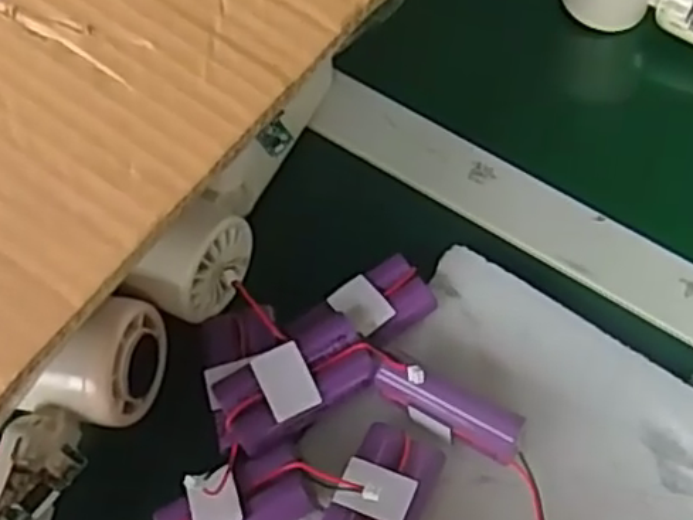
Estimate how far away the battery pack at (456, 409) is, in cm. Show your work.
Edges: (375, 373), (519, 446)
Real span ≈ 7.0 cm
Apparent span = √((519 - 375)² + (446 - 373)²) = 161 px
Focal length ≈ 840 px
Depth = focal length × real span / apparent span = 840 × 7.0 / 161 = 36.5 cm
